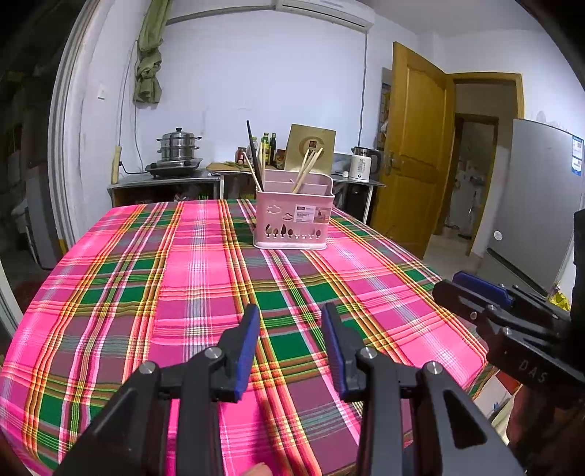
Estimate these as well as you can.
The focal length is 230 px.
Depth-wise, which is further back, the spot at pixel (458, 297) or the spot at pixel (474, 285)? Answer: I'd go with the spot at pixel (474, 285).
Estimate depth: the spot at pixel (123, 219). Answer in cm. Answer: 48.9 cm.
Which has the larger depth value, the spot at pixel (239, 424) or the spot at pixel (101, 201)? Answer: That would be the spot at pixel (101, 201).
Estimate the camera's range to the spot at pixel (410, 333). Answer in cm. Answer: The camera is 25.2 cm from the spot at pixel (410, 333).
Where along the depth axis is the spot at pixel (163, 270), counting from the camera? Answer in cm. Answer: Somewhere near 32.0 cm.
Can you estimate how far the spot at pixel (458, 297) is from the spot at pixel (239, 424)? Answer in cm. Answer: Estimated: 19.0 cm.
